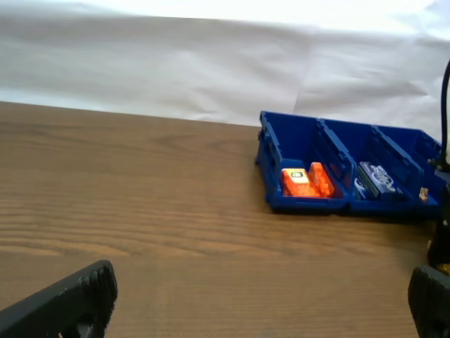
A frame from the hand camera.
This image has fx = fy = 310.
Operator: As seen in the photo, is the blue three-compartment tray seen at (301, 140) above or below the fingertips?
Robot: The blue three-compartment tray seen at (301, 140) appears above the fingertips in the photo.
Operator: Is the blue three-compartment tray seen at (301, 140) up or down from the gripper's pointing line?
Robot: It's down.
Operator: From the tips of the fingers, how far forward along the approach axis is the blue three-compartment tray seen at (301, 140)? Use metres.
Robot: 0.415 m forward.
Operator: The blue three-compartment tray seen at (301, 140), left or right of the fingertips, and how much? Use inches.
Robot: 1.9 in right, approximately.
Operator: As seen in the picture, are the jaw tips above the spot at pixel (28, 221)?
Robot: No.
